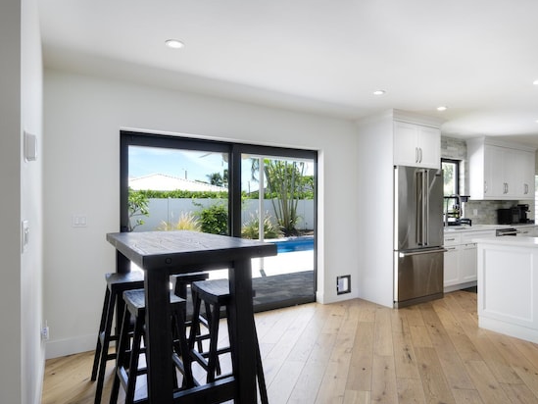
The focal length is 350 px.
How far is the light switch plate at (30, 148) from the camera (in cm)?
153.0
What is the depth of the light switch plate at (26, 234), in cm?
147.9
